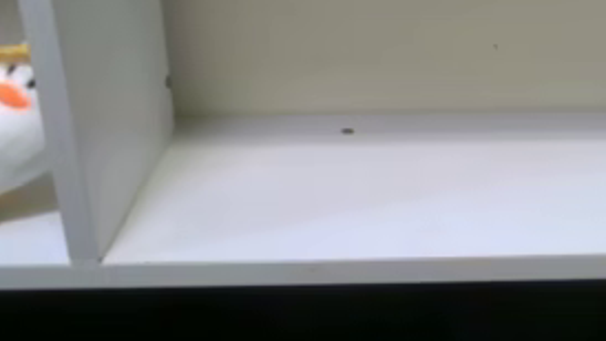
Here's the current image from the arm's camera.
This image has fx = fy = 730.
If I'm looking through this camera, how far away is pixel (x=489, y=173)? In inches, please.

15.5 in

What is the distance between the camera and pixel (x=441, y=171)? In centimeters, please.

40.0 cm

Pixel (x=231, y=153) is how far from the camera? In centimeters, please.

43.4 cm

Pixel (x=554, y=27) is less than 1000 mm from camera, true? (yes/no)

yes

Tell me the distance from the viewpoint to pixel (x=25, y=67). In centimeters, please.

34.4 cm

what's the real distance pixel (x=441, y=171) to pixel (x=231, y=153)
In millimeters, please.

124 mm

